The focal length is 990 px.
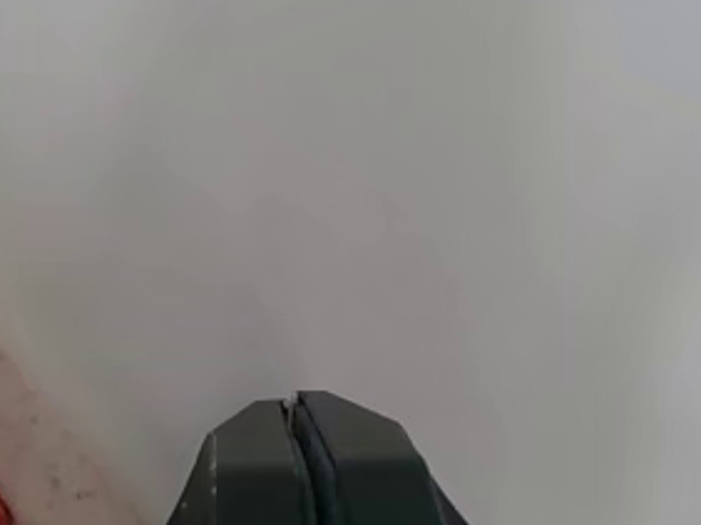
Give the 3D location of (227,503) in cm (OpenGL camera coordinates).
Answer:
(-0.9, -1.8, -7.2)

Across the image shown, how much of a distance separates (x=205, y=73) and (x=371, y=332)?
40mm

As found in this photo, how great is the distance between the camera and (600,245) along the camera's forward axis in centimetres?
13.3

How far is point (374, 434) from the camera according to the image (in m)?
0.082

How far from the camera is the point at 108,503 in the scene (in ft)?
0.305

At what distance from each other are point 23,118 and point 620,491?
87 mm

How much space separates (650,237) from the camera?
0.135 metres

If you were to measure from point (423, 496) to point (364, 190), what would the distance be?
61mm

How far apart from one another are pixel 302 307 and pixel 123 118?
3.3 centimetres

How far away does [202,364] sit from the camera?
0.115 m

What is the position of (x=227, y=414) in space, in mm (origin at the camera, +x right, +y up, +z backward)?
(-14, -17, -113)

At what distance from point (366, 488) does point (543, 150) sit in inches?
2.90

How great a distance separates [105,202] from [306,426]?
5.0 centimetres

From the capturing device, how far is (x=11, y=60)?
12.4cm

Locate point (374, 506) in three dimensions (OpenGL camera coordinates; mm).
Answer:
(2, -18, -72)

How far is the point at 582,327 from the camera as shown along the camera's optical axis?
12.9 cm

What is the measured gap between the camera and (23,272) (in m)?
0.113

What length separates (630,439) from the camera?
0.126 m
